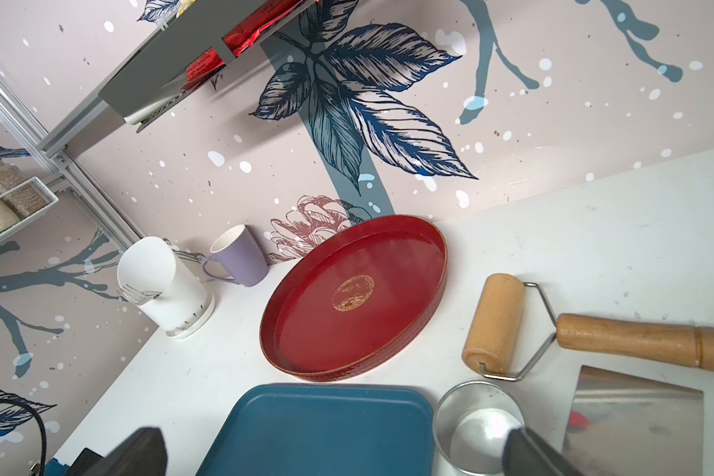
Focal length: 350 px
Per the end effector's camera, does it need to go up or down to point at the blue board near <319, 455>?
Seen from the hand camera, aiming at the blue board near <319, 455> calls for a shift down.
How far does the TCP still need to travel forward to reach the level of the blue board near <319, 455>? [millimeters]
Depth-wise, along the approach, the blue board near <319, 455> lies in front of the fingers by 161 millimeters.
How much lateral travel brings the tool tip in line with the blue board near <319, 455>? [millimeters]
The left/right displacement of the blue board near <319, 455> relative to the tool tip is 16 millimeters to the left.
